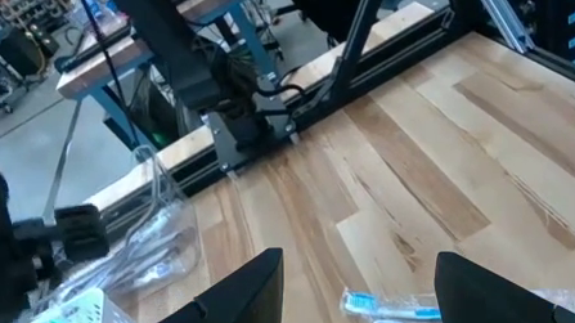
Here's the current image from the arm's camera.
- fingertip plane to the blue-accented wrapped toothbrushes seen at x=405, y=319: 21 cm.
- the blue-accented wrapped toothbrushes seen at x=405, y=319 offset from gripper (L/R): Right: 6 cm.
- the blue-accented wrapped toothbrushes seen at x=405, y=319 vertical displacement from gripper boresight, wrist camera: Down: 16 cm.
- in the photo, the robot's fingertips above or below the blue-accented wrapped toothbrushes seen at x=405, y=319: Above.
